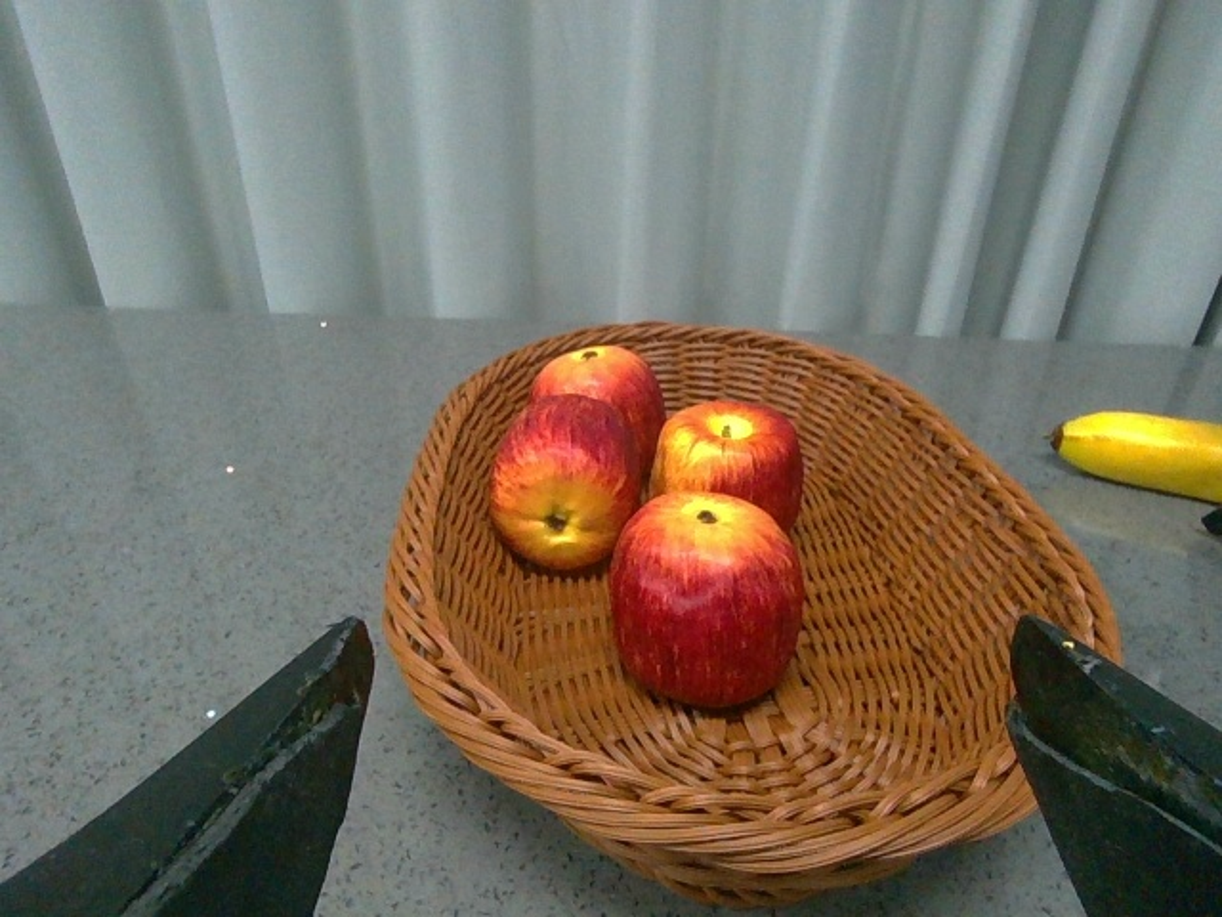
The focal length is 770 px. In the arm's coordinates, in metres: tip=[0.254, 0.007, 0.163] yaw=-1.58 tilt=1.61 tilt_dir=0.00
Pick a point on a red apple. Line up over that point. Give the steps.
Red apple: pixel (707, 574)
Where the gripper would land: below the image
Offset right in the image ≈ 0.024 m
Offset up in the image ≈ 0.120 m
Image right, in the arm's axes = (cos(yaw), sin(yaw)) = (cos(-1.58), sin(-1.58)) = (-0.009, -1.000)
Image up, in the arm's axes = (-sin(yaw), cos(yaw)) = (1.000, -0.009)
Move = offset right * image right + offset up * image up = 0.024 * (-0.009, -1.000) + 0.120 * (1.000, -0.009) = (0.120, -0.025) m
Goal = tip + move = (0.254, 0.007) + (0.120, -0.025) = (0.374, -0.018) m
Distance to move = sqrt(0.120^2 + (-0.025)^2) = 0.123 m
Already lined up (within 0.02 m)? 0.123 >= 0.02, so no
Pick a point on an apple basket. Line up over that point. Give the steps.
Apple basket: pixel (875, 763)
Where the gripper would land: below the image
Offset right in the image ≈ 0.080 m
Offset up in the image ≈ 0.093 m
Image right, in the arm's axes = (cos(yaw), sin(yaw)) = (cos(-1.58), sin(-1.58)) = (-0.009, -1.000)
Image up, in the arm's axes = (-sin(yaw), cos(yaw)) = (1.000, -0.009)
Move = offset right * image right + offset up * image up = 0.080 * (-0.009, -1.000) + 0.093 * (1.000, -0.009) = (0.092, -0.081) m
Goal = tip + move = (0.254, 0.007) + (0.092, -0.081) = (0.346, -0.074) m
Distance to move = sqrt(0.092^2 + (-0.081)^2) = 0.123 m
Already lined up (within 0.02 m)? 0.123 >= 0.02, so no
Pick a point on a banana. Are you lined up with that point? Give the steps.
Banana: pixel (1142, 449)
Where the gripper would land: below the image
Offset right in the image ≈ 0.289 m
Offset up in the image ≈ 0.298 m
Image right, in the arm's axes = (cos(yaw), sin(yaw)) = (cos(-1.58), sin(-1.58)) = (-0.009, -1.000)
Image up, in the arm's axes = (-sin(yaw), cos(yaw)) = (1.000, -0.009)
Move = offset right * image right + offset up * image up = 0.289 * (-0.009, -1.000) + 0.298 * (1.000, -0.009) = (0.295, -0.292) m
Goal = tip + move = (0.254, 0.007) + (0.295, -0.292) = (0.549, -0.285) m
Distance to move = sqrt(0.295^2 + (-0.292)^2) = 0.415 m
Lined up (within 0.02 m)? 0.415 >= 0.02, so no
